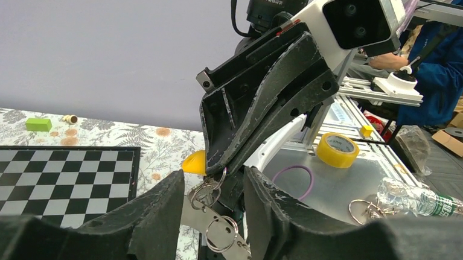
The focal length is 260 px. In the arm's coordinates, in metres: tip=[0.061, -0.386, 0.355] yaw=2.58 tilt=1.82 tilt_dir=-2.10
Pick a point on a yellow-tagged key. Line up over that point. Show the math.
Yellow-tagged key: pixel (194, 163)
Going straight down, the gripper lands: below the image
Offset right in the image ≈ -0.011 m
Offset up in the image ≈ 0.037 m
Image right, in the arm's axes = (cos(yaw), sin(yaw)) = (cos(2.58), sin(2.58)) = (-0.846, 0.533)
Image up, in the arm's axes = (-sin(yaw), cos(yaw)) = (-0.533, -0.846)
Move = offset right × image right + offset up × image up = -0.011 × (-0.846, 0.533) + 0.037 × (-0.533, -0.846) = (-0.010, -0.037) m
Goal = tip + move = (0.061, -0.386) + (-0.010, -0.037) = (0.051, -0.423) m
Length of the move = √((-0.010)² + (-0.037)²) = 0.038 m
Lined up before the move (within 0.02 m)? 0.038 ≥ 0.02, so no
